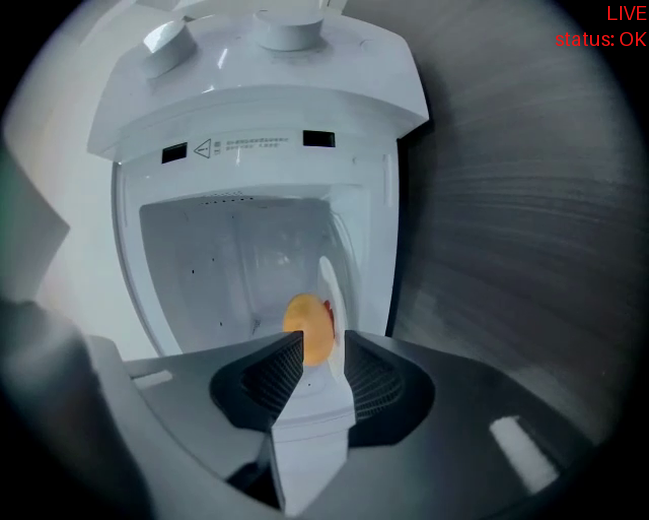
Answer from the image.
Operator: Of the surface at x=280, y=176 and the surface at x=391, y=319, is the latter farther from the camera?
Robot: yes
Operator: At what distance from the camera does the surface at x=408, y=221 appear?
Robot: 0.134 meters
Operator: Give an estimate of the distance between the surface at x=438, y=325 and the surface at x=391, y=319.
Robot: 0.068 meters
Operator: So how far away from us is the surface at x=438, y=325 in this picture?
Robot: 0.107 meters
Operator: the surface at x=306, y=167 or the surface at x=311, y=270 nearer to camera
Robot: the surface at x=306, y=167
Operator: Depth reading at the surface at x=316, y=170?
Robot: 0.096 meters
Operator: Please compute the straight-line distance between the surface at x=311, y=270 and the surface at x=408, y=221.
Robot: 0.250 meters
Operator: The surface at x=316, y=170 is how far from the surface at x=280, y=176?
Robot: 0.025 meters
